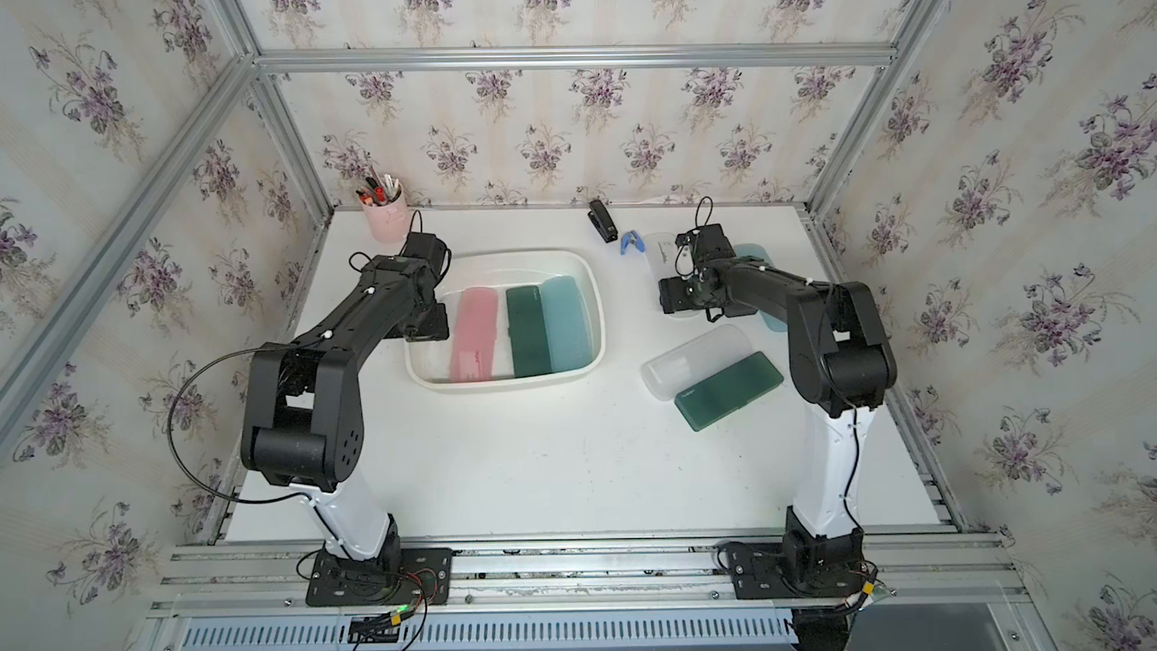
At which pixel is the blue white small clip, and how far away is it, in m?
(632, 236), 1.156 m
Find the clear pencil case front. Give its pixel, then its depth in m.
(666, 374), 0.942 m
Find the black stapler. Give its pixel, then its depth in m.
(598, 213), 1.170 m
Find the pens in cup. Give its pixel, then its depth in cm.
(373, 193), 108.3 cm
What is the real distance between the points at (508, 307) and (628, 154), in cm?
45.2
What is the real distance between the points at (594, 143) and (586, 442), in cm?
63.0
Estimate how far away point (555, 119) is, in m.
1.101
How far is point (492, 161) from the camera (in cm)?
117.8
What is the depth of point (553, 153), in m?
1.168
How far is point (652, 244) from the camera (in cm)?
114.9
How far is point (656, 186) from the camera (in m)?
1.237
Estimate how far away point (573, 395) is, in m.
0.929
